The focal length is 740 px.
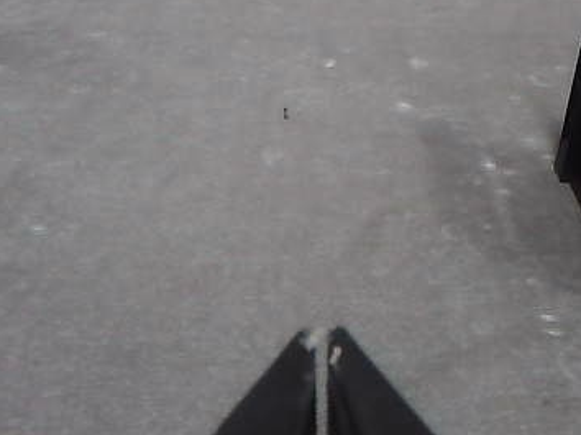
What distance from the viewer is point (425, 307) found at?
0.32m

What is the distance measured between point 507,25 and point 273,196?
315 mm

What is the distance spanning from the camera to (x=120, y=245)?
359mm

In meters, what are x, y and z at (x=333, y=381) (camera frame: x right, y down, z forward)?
(0.006, 0.022, 0.103)

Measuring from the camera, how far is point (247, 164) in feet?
1.37

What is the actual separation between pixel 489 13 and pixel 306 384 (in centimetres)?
57.9

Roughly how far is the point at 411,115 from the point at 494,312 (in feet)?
0.61

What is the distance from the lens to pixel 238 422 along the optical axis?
3.66 inches

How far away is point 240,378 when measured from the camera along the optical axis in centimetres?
28.8

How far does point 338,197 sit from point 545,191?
11.1 centimetres

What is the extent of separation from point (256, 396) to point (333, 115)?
0.38 m

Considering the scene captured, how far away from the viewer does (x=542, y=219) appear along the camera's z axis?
14.57 inches

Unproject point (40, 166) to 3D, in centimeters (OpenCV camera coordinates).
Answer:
(-13.9, -2.9, 42.0)

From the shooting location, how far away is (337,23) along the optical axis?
0.60m

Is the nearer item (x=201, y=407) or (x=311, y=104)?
(x=201, y=407)

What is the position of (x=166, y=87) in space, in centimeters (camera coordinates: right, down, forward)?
(-8.4, -8.8, 50.3)

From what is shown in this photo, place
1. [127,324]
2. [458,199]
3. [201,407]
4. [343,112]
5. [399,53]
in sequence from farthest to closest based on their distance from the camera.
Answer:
1. [399,53]
2. [343,112]
3. [458,199]
4. [127,324]
5. [201,407]

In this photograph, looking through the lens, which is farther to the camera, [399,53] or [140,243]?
[399,53]

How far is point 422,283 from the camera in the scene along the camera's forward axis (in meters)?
0.33

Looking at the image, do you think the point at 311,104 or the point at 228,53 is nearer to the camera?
the point at 311,104

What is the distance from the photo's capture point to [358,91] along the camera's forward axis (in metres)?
0.50

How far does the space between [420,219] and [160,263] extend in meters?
0.13

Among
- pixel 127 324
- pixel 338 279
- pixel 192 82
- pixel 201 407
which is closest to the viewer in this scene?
pixel 201 407
